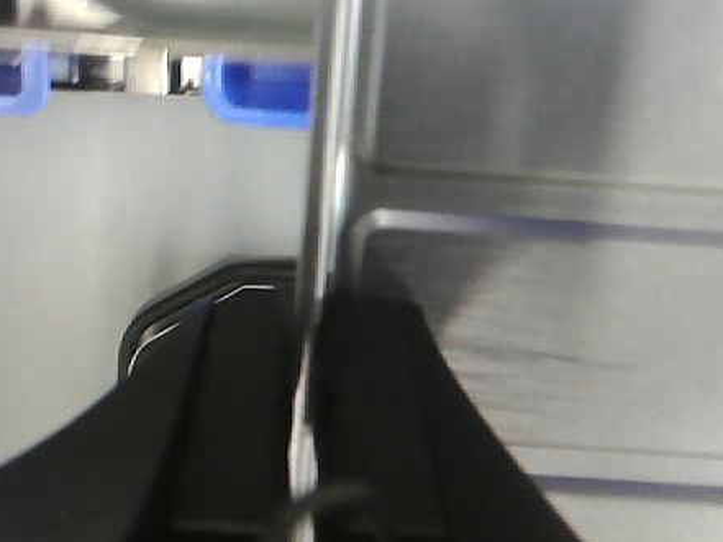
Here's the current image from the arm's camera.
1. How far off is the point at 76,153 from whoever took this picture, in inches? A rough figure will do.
37 inches
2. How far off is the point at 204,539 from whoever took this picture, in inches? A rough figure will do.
3 inches
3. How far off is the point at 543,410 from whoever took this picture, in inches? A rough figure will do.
6 inches
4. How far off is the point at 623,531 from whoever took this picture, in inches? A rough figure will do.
6 inches
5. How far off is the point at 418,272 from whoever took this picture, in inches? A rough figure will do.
5 inches
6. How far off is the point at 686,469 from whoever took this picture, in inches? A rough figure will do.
6 inches
